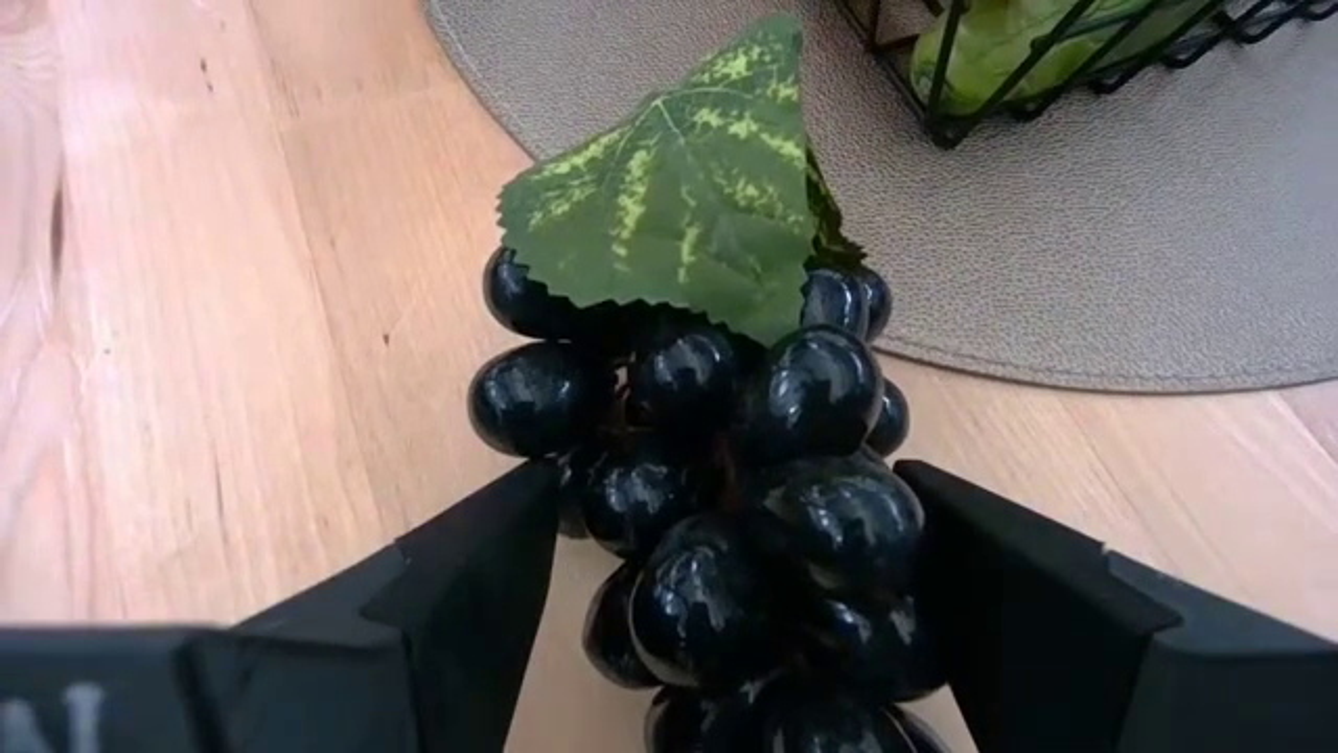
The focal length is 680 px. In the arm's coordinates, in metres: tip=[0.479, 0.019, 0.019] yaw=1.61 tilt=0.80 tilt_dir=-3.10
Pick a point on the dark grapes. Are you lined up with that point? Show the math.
Dark grapes: at (745, 492)
Going straight down, the gripper lands at: (732, 489)
Error right in the image ≈ 0.000 m
Error up in the image ≈ -0.006 m
Image right, in the arm's axes = (cos(yaw), sin(yaw)) = (cos(1.61), sin(1.61)) = (-0.039, 0.999)
Image up, in the arm's axes = (-sin(yaw), cos(yaw)) = (-0.999, -0.039)
Move = error right * image right + error up * image up = 0.000 * (-0.039, 0.999) + (-0.006) * (-0.999, -0.039) = (0.006, 0.000) m
Goal = tip + move = (0.479, 0.019) + (0.006, 0.000) = (0.485, 0.019) m
Distance to move = sqrt(0.006^2 + 0.000^2) = 0.006 m
Lined up (within 0.02 m)? 0.006 < 0.02, so yes
